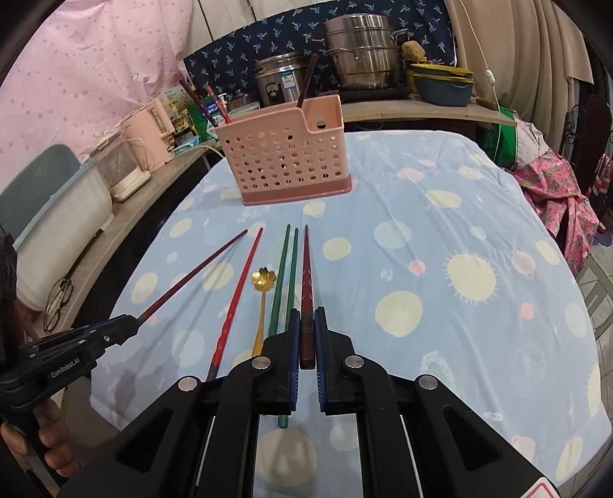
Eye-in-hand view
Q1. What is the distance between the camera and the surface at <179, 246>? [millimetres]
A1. 360 millimetres

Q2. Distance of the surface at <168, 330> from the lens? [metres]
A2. 0.246 metres

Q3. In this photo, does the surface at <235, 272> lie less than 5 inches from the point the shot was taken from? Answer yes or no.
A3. no

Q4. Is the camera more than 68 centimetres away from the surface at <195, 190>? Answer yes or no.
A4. no

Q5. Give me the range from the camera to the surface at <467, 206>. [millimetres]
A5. 275 millimetres

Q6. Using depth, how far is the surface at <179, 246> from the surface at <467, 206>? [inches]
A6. 17.8 inches

